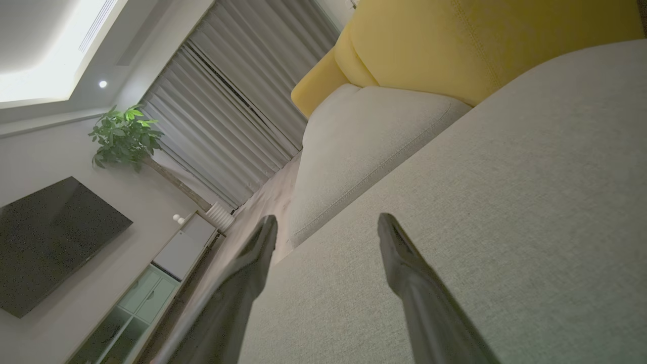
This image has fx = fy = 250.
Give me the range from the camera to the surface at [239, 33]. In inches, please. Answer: It's about 122.3 in away.
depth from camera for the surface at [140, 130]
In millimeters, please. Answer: It's about 2920 mm away.
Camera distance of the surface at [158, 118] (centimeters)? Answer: Roughly 352.3 cm from the viewpoint.
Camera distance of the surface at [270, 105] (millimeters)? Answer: It's roughly 3478 mm from the lens.
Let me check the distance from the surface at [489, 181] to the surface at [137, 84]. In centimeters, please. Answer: Straight line: 437.1 cm.
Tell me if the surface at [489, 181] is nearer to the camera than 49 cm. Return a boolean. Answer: true
